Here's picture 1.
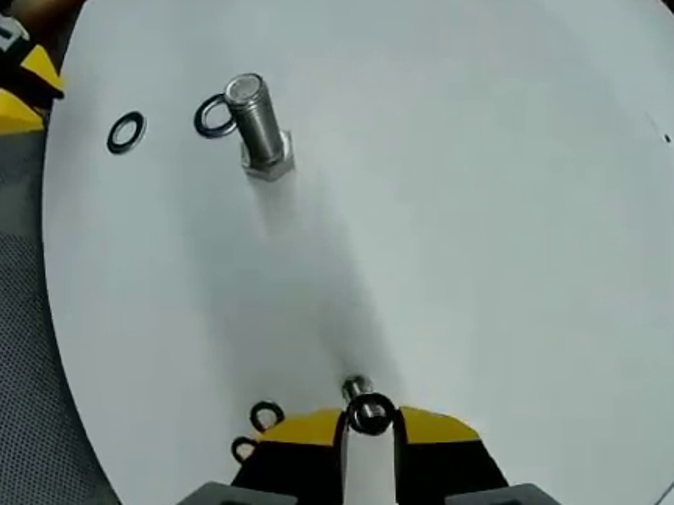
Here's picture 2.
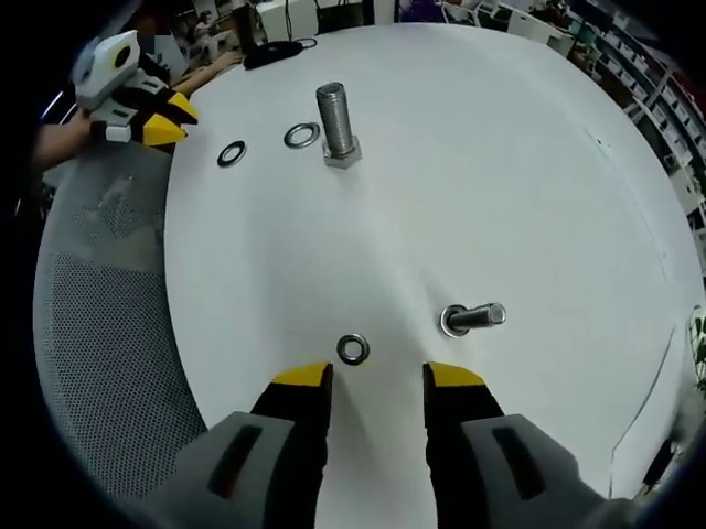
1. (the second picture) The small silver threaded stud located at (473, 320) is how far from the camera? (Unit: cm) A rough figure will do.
Close to 10cm.
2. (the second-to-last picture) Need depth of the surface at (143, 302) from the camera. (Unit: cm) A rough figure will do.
I'd estimate 17cm.
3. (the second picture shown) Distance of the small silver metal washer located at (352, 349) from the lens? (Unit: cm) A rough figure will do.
14cm, roughly.
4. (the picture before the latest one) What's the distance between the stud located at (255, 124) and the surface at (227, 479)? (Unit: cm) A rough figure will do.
Straight line: 19cm.
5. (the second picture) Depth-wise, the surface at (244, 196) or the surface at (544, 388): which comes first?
The nearer one is the surface at (544, 388).
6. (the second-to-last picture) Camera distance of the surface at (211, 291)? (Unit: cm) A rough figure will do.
The depth is 18cm.
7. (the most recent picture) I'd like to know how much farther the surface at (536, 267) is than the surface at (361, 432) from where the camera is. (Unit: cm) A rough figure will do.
3cm behind.
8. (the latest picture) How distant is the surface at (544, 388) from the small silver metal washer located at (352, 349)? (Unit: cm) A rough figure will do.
Approximately 15cm.
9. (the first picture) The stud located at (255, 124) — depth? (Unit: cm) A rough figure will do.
Its depth is about 14cm.
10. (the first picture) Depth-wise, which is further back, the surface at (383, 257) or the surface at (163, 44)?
Looks like the surface at (163, 44).
